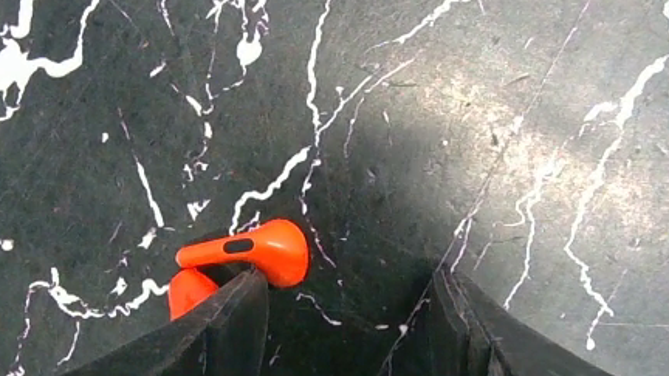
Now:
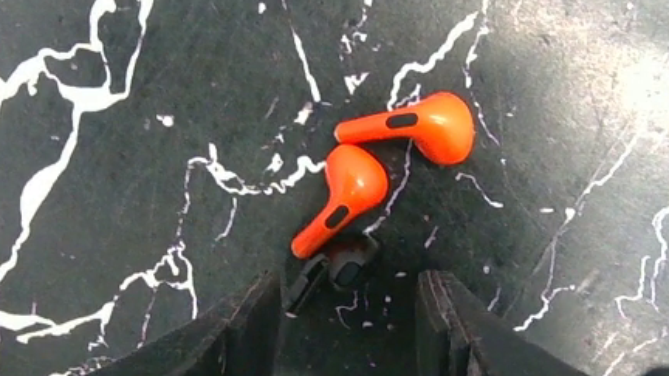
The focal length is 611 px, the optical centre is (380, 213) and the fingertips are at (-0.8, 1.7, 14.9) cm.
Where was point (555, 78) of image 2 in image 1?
[382, 205]
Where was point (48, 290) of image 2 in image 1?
out of view
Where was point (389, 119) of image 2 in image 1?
[226, 245]
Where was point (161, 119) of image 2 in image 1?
[0, 244]
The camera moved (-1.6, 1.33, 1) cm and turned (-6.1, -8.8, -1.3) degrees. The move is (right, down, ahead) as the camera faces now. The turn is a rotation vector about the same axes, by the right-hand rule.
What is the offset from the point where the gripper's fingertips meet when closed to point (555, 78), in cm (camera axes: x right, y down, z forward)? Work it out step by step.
In image 1: (382, 205)
Lens distortion: small
Without the rotation = (382, 205) rotated by (6.1, 8.8, 1.3) degrees = (478, 140)
Parallax in x = 478 - 555 = -77 px
Pixels from centre = 478 - 380 = 98 px
Depth = (focal length * move right - pixels from centre * move ahead) / parallax = (611 * (-1.6) - 98 * 1) / (-77) = (-977.6 - 98) / (-77) = -1075.6 / (-77) = 14.0 cm
Right of the camera = (x - centre x) * depth / focal length = (555 - 380) * 14.0 / 611 = 4.0 cm
Down from the camera = (y - centre y) * depth / focal length = (78 - 213) * 14.0 / 611 = -3.1 cm
From the fingertips = (right, down, depth) - fingertips = (4.0, -3.1, 14.0) - (-0.8, 1.7, 14.9) = (4.8, -4.8, -0.9) cm
Is that point where the fingertips would close? no
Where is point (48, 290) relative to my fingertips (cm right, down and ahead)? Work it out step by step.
In image 1: out of view, so can't triangulate
Depth ≈ 18.0 cm
Right of the camera = (x - centre x) * depth / focal length = (48 - 380) * 18.0 / 611 = -9.8 cm
Down from the camera = (y - centre y) * depth / focal length = (290 - 213) * 18.0 / 611 = 2.3 cm
From the fingertips = (right, down, depth) - fingertips = (-9.8, 2.3, 18.0) - (-0.8, 1.7, 14.9) = (-9.0, 0.6, 3.1) cm
Is that point where the fingertips would close? no
